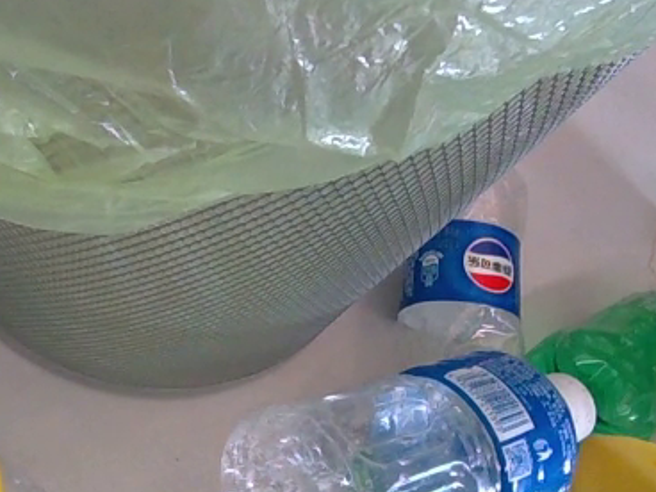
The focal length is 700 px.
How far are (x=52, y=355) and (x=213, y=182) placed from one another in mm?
190

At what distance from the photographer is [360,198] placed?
0.517 feet

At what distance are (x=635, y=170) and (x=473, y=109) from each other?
1.414ft

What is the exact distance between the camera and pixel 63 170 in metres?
0.12

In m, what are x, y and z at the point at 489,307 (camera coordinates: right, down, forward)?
(0.072, 0.027, 0.324)

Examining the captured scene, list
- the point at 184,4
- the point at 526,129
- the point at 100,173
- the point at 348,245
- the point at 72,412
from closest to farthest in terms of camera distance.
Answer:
the point at 184,4
the point at 100,173
the point at 526,129
the point at 348,245
the point at 72,412

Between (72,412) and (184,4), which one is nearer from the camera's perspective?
(184,4)

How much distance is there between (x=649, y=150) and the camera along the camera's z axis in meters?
0.50

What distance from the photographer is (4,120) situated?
105mm

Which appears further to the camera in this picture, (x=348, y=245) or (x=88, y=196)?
(x=348, y=245)

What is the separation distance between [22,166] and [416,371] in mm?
173

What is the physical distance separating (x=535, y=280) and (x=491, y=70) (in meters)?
0.34

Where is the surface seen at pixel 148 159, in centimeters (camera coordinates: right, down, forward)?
(-3.0, -1.4, 11.4)

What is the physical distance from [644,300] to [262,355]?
206 millimetres

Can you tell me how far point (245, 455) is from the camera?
222 mm

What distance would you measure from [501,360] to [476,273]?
0.07 metres

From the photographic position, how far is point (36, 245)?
18.6cm

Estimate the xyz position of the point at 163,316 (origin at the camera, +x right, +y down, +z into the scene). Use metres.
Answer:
(-0.051, 0.021, 0.213)

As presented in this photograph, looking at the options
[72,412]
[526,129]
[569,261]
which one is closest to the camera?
[526,129]

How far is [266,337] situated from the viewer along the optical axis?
0.25 metres

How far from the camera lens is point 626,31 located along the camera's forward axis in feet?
0.33

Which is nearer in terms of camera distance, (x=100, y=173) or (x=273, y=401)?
(x=100, y=173)

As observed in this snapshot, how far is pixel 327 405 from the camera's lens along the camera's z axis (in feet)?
0.73
